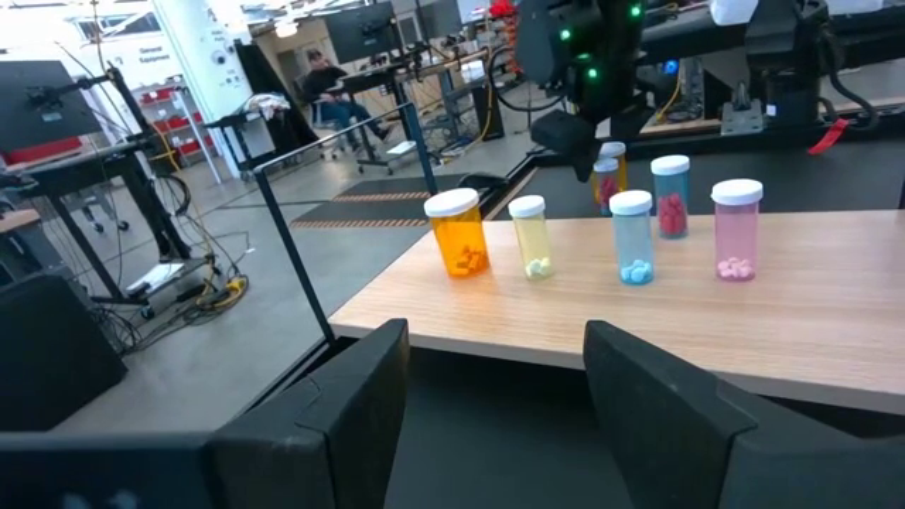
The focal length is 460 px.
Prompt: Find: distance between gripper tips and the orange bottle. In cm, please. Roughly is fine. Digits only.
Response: 28

